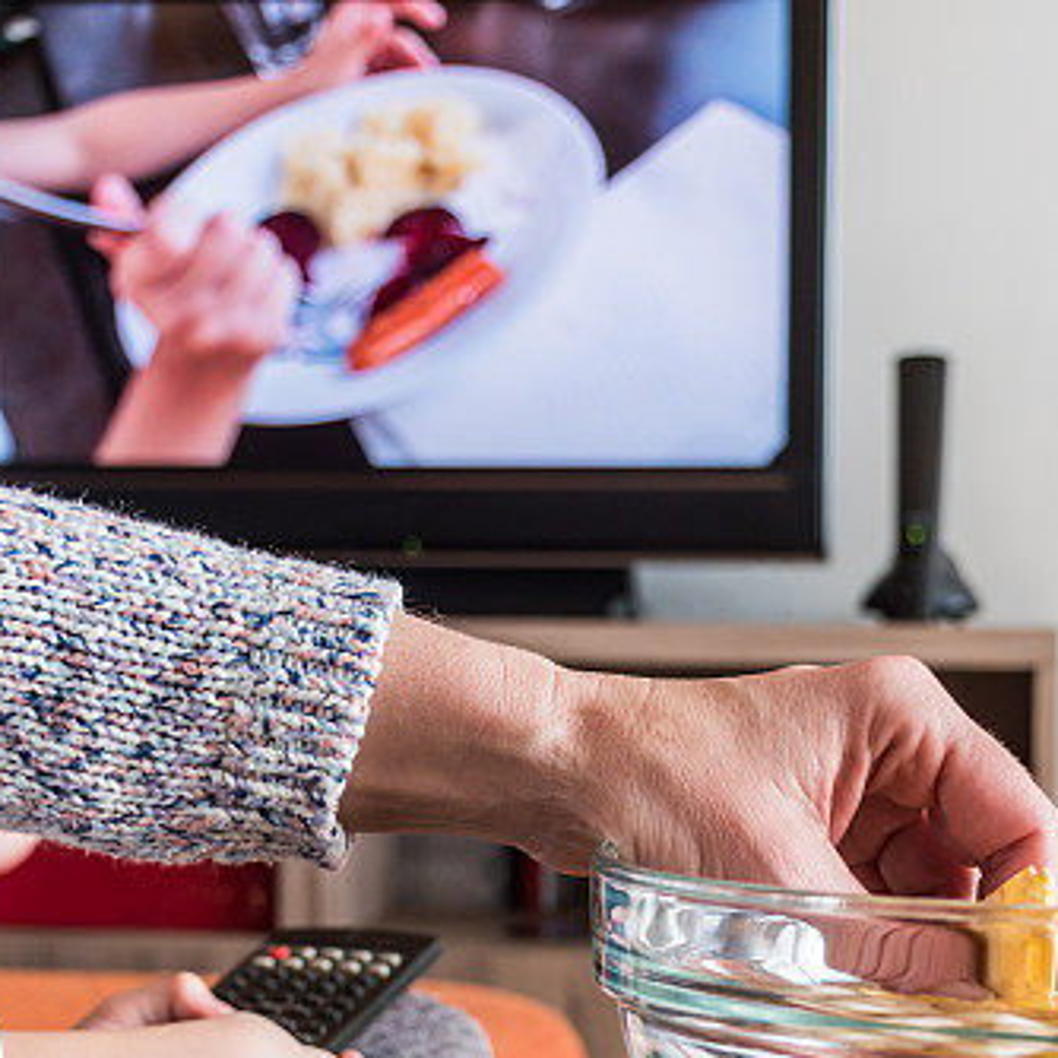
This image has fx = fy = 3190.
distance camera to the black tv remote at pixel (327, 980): 1.03 m
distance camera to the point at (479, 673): 0.75 m
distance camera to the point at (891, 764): 0.76 m
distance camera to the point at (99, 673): 0.72 m
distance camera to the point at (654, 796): 0.74 m
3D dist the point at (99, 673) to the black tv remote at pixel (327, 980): 0.33 m
